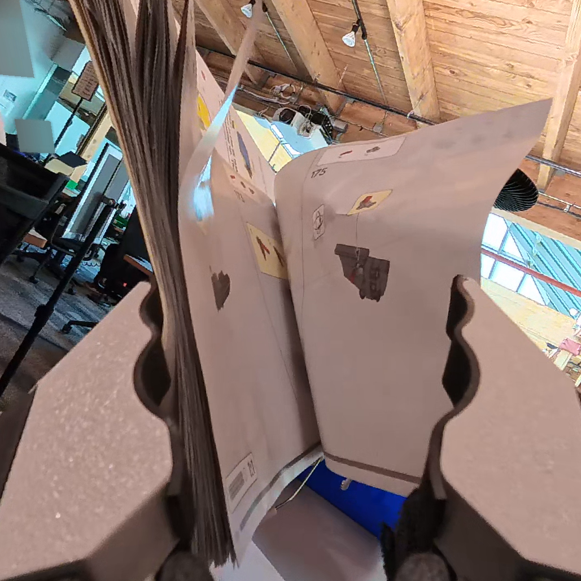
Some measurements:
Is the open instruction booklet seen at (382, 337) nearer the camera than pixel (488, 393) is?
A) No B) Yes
A

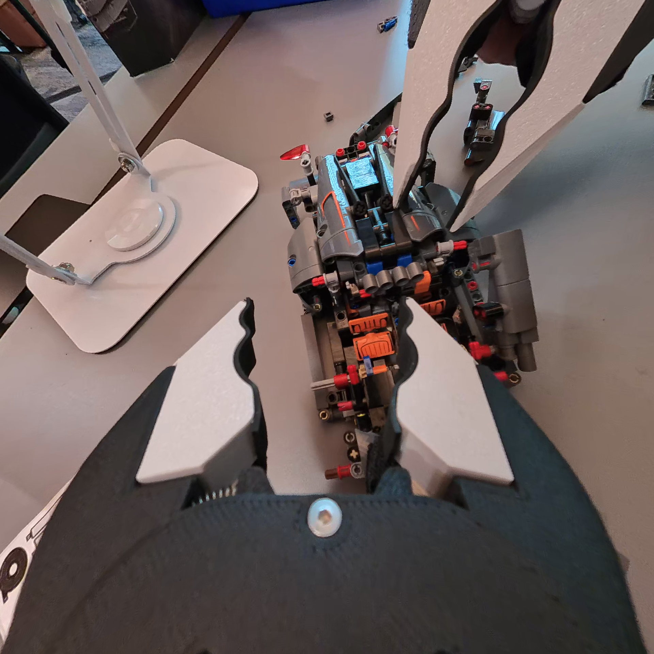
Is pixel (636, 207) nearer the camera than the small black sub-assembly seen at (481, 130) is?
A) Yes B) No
A

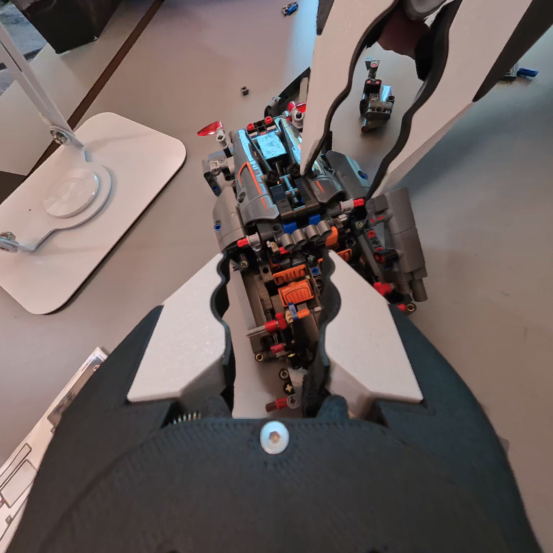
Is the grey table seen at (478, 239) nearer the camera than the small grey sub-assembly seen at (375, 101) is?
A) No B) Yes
B

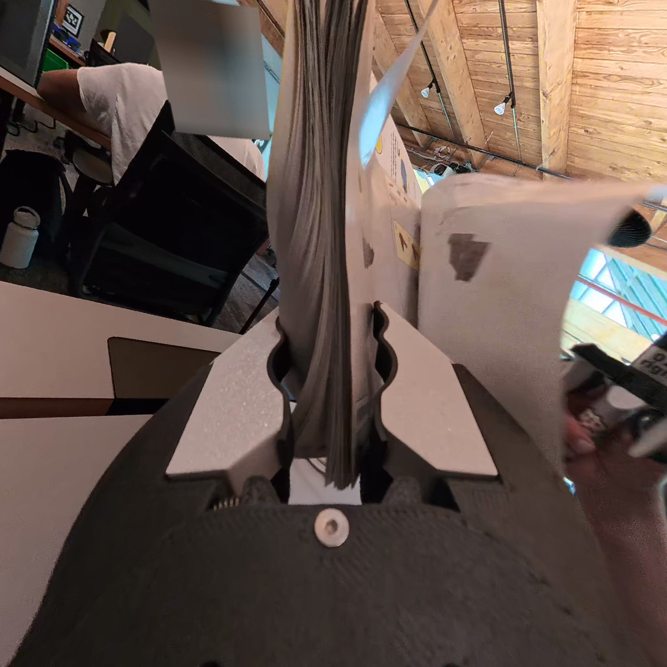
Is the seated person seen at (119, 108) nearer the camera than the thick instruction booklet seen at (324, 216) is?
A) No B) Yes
A

